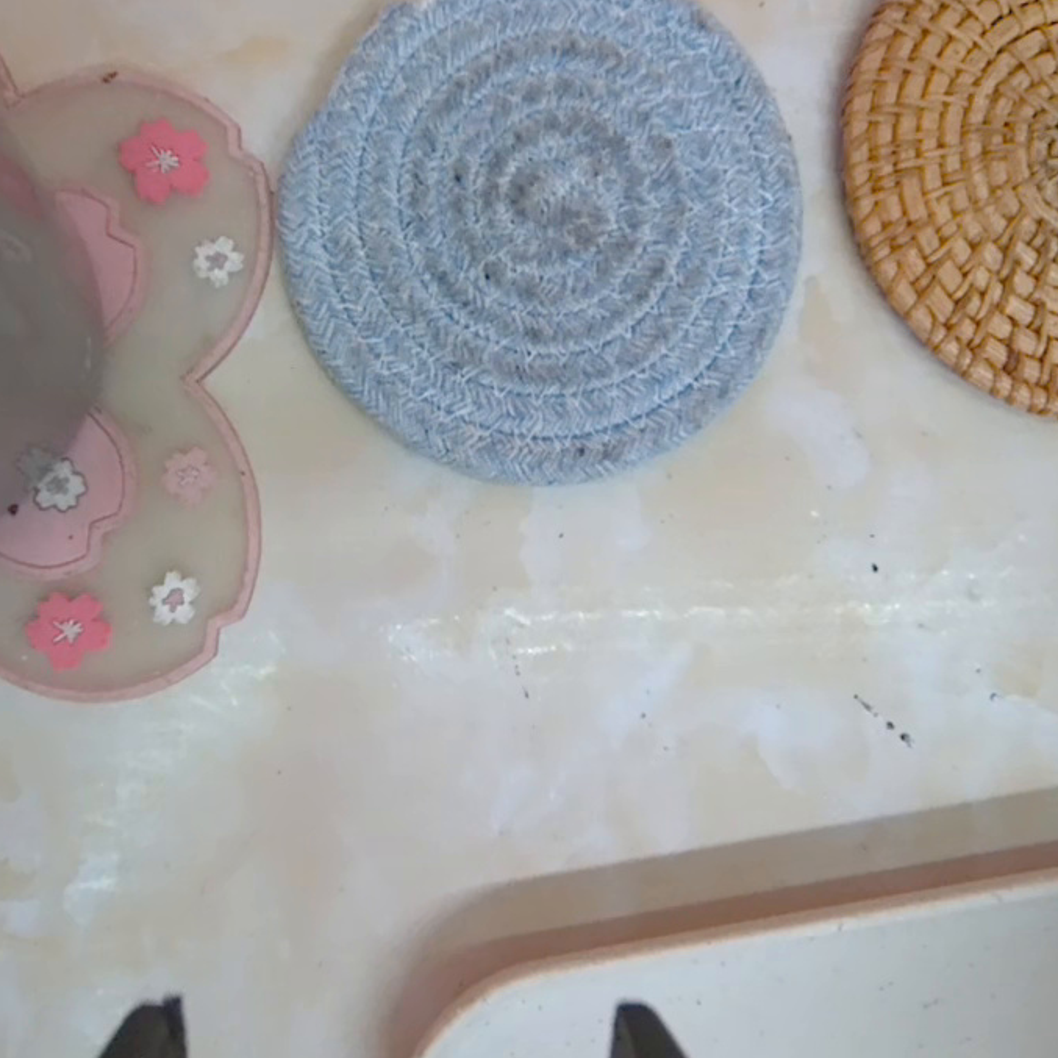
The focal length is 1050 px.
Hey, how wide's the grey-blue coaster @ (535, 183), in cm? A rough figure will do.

Something like 10 cm.

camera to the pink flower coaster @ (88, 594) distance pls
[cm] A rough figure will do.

Roughly 21 cm.

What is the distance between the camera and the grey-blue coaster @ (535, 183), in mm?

It's about 217 mm away.

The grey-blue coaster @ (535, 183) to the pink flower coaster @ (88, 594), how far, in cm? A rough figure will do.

It comes to 12 cm.

